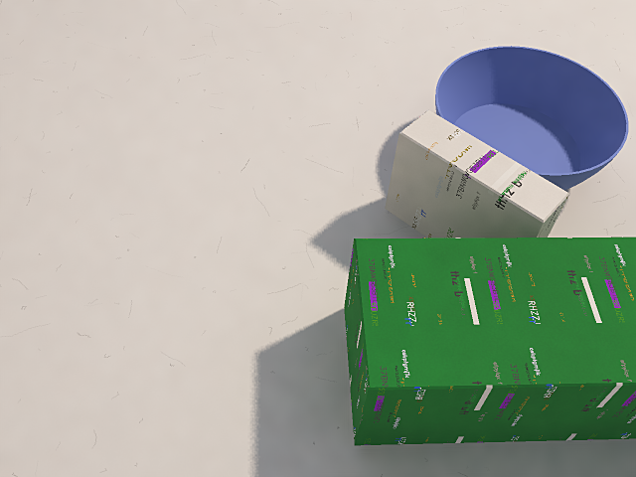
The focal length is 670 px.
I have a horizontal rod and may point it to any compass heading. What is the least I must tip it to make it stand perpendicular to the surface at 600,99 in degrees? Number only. 17
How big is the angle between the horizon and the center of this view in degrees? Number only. 52
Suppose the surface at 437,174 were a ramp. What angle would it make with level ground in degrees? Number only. 90
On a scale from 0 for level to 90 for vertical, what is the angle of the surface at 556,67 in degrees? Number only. 75
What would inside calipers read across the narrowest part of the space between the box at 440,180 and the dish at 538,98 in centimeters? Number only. 0.9
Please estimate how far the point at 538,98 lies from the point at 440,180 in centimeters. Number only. 13.6
